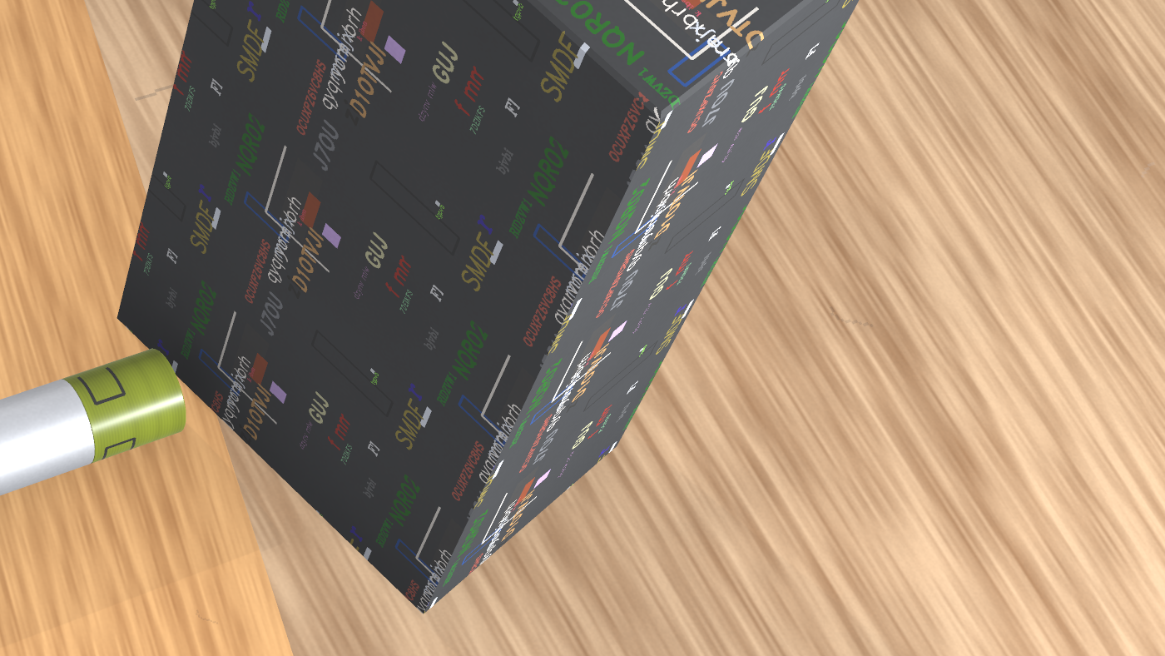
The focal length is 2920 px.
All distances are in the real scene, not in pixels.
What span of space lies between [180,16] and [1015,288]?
205mm

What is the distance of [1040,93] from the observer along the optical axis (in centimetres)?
72.5

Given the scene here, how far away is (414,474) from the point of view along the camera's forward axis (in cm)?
57.2

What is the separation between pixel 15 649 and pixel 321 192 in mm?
115

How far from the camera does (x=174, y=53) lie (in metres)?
0.662

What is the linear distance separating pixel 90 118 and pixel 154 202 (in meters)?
0.072

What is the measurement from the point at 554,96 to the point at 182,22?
0.703ft

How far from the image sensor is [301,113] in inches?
20.77

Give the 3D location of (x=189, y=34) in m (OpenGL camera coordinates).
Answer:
(-0.073, 0.054, -0.538)

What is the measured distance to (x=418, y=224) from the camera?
52.2cm

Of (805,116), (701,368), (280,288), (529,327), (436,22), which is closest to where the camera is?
(436,22)

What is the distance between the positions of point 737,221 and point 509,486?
70 mm

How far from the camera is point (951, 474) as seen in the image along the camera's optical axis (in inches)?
25.84

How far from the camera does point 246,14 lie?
1.711 feet

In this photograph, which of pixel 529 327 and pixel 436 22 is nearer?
pixel 436 22

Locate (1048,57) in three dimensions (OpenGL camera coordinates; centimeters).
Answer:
(11.7, 6.8, -73.2)

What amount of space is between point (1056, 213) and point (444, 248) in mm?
232

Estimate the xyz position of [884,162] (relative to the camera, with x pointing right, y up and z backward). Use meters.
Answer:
(0.073, 0.040, -0.700)

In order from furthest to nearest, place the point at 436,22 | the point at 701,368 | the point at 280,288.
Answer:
the point at 701,368, the point at 280,288, the point at 436,22

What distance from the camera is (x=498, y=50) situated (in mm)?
477

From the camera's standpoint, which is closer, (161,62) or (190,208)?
(190,208)

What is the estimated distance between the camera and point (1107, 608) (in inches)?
25.52

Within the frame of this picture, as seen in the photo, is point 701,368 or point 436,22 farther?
point 701,368
